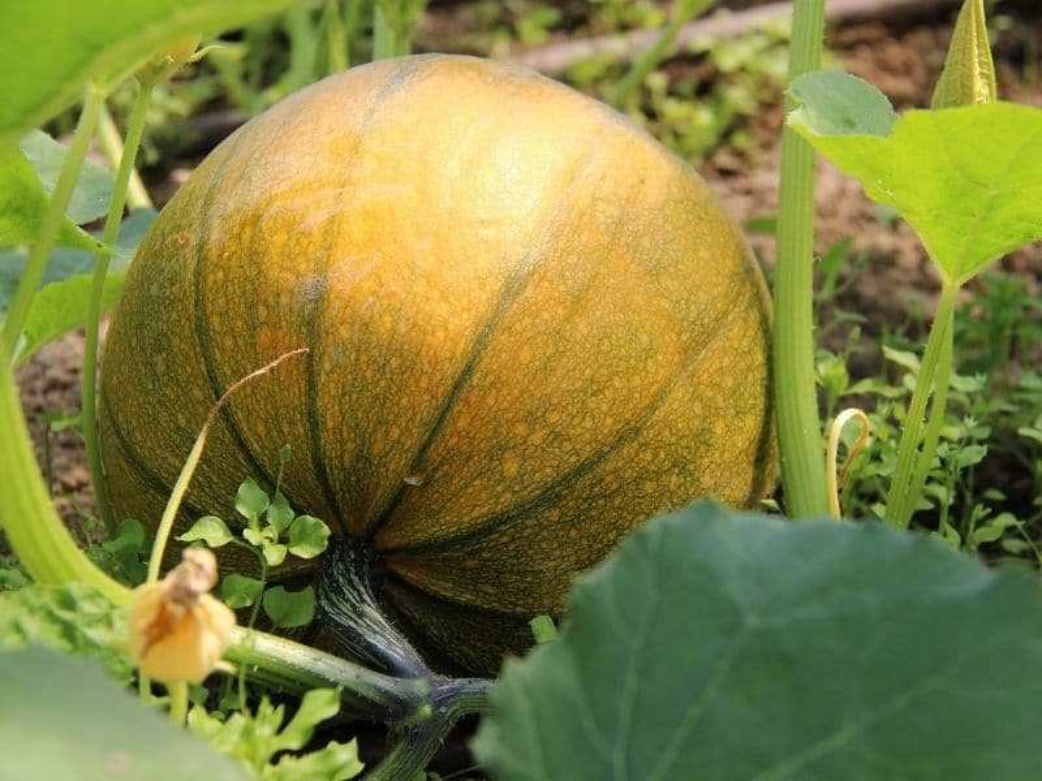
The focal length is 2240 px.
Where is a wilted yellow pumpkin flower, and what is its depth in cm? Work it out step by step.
Location: (181, 622)
Endpoints: (166, 682), (199, 548)
Size in pixels = sqrt((199 - 166)^2 + (682 - 548)^2) = 138 px
Real size ≈ 4.8 cm
Depth = focal length * real size / size in pixels = 2240 * 4.8 / 138 = 77.9 cm
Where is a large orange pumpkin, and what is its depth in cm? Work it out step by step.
Location: (446, 336)
Endpoints: (123, 300), (763, 378)
Size in pixels = sqrt((763 - 123)^2 + (378 - 300)^2) = 645 px
Real size ≈ 29.1 cm
Depth = focal length * real size / size in pixels = 2240 * 29.1 / 645 = 101.1 cm
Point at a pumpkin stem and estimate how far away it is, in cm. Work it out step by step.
Location: (361, 611)
Endpoints: (330, 538), (403, 677)
Size in pixels = sqrt((403 - 330)^2 + (677 - 538)^2) = 157 px
Real size ≈ 7.0 cm
Depth = focal length * real size / size in pixels = 2240 * 7.0 / 157 = 99.9 cm
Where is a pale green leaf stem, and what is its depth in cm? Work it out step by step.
Location: (97, 301)
Endpoints: (108, 531), (143, 82)
Size in pixels = sqrt((143 - 108)^2 + (531 - 82)^2) = 450 px
Real size ≈ 21.4 cm
Depth = focal length * real size / size in pixels = 2240 * 21.4 / 450 = 106.5 cm
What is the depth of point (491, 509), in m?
0.996
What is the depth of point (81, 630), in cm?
85.0
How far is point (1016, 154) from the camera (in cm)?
95.2
